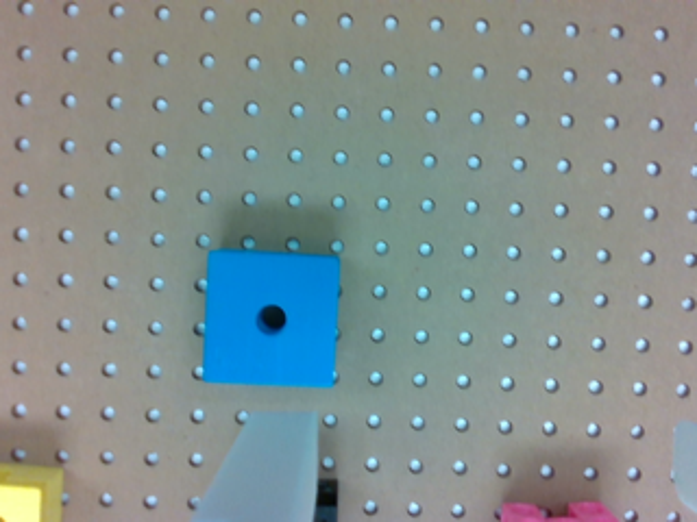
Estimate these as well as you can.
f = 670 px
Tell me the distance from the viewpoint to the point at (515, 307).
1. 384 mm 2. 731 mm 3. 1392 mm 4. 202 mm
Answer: 1. 384 mm
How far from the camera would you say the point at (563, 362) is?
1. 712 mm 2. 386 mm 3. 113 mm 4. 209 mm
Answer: 2. 386 mm
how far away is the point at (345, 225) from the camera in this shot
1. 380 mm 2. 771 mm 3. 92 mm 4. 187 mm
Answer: 1. 380 mm
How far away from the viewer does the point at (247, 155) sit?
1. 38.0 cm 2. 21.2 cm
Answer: 1. 38.0 cm
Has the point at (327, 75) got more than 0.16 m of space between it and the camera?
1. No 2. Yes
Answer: 2. Yes
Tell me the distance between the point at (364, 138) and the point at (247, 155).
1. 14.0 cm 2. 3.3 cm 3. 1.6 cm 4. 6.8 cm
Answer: 4. 6.8 cm
